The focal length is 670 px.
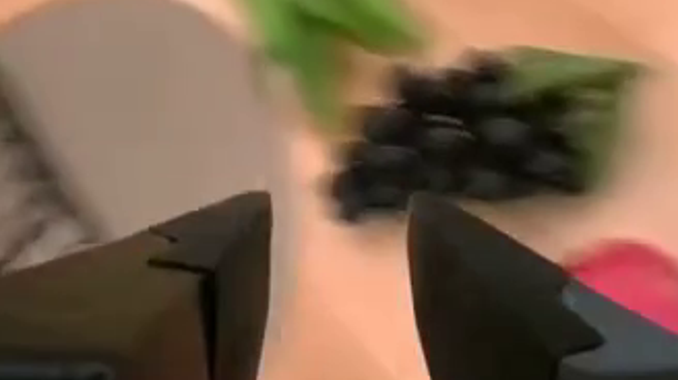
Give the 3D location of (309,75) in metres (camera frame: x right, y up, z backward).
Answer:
(-0.017, 0.062, -0.358)

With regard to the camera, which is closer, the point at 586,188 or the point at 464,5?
the point at 586,188

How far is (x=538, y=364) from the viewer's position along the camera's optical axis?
0.065 meters

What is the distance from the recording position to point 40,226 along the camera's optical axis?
0.391 meters

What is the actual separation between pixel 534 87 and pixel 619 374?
23.7cm

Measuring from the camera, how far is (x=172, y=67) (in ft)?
1.348

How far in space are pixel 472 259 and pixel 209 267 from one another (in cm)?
3.2

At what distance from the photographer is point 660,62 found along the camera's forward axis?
1.066ft

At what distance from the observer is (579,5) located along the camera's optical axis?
348 millimetres

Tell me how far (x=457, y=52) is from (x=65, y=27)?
11.06 inches

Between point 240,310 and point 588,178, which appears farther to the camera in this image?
point 588,178

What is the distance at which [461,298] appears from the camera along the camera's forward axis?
83 mm

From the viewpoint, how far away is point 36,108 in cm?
43.2

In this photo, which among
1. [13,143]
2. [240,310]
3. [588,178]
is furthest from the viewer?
[13,143]

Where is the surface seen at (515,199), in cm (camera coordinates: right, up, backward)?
(8.0, -0.3, -32.1)

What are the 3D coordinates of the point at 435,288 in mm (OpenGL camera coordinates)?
(12, -13, -92)

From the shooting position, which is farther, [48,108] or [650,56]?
[48,108]

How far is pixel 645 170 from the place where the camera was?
0.308m

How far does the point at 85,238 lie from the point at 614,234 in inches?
10.75

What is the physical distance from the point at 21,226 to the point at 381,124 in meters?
0.242

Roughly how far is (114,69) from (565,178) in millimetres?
289

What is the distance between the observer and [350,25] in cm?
36.9

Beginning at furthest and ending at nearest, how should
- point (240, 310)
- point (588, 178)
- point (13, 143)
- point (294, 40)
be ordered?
1. point (13, 143)
2. point (294, 40)
3. point (588, 178)
4. point (240, 310)
